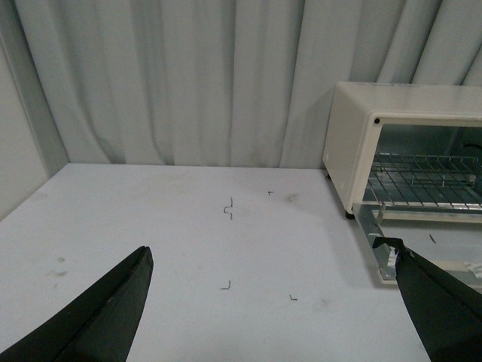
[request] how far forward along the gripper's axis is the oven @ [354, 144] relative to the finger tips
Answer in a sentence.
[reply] The gripper's remaining advance to be level with the oven @ [354, 144] is 374 mm.
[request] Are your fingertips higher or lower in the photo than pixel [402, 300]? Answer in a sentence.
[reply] The fingertips are higher in the photo.
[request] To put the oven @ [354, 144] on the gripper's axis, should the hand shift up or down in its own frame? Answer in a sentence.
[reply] To aim directly at the oven @ [354, 144], the end effector must shift, in its own frame, down.
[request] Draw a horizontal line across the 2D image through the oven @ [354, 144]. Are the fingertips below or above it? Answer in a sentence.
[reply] The fingertips appear below the oven @ [354, 144] in the 2D image.
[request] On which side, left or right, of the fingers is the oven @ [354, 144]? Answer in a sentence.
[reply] Measured against the claw, the oven @ [354, 144] lies right.
